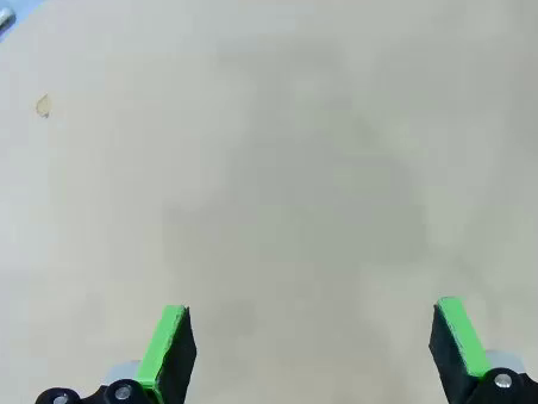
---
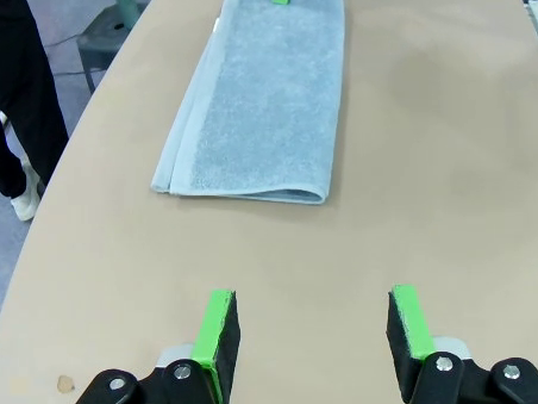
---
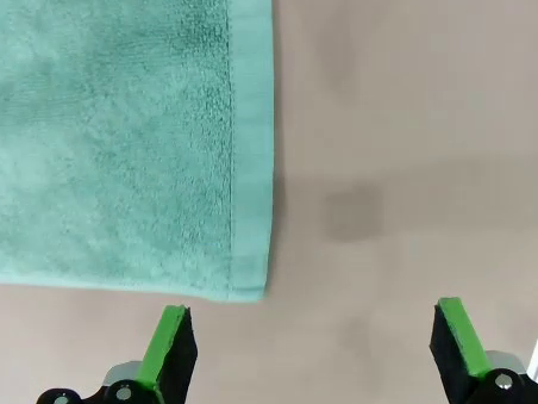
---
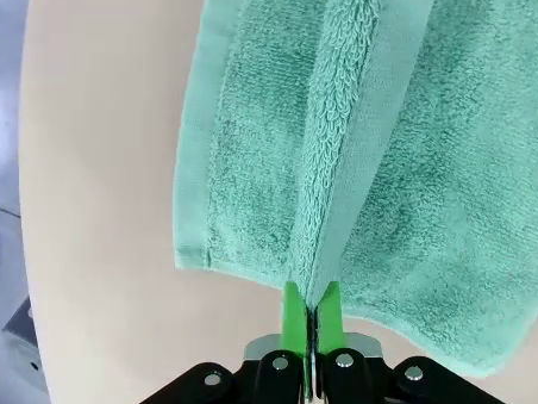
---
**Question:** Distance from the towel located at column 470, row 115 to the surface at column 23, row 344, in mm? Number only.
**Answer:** 1292

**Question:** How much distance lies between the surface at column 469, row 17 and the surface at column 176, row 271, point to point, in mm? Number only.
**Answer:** 180

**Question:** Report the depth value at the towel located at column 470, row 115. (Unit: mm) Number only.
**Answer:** 146

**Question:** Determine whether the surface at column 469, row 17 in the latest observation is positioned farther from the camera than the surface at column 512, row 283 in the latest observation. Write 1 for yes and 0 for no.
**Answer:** 0

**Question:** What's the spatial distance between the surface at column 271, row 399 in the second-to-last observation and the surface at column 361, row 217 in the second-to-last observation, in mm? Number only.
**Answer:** 137

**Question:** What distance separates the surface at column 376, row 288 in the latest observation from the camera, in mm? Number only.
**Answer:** 187

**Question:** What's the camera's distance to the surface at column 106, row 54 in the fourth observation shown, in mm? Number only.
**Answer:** 186

